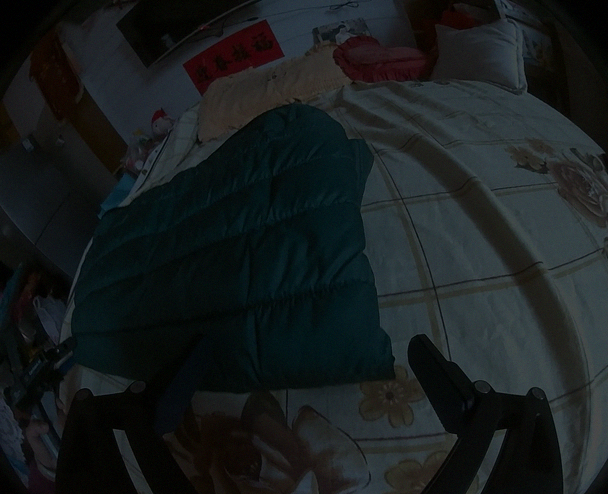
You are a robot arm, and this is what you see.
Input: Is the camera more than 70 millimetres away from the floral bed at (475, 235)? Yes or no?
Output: yes
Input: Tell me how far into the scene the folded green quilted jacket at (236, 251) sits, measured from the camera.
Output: 133 millimetres
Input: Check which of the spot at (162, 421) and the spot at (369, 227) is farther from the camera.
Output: the spot at (369, 227)
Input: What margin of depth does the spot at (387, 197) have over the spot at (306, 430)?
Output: 82 millimetres
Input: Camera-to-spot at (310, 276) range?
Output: 114 millimetres
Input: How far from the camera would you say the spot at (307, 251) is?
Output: 120 millimetres
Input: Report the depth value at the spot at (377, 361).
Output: 105 millimetres
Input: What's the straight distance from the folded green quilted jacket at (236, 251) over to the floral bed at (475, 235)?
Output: 175 millimetres
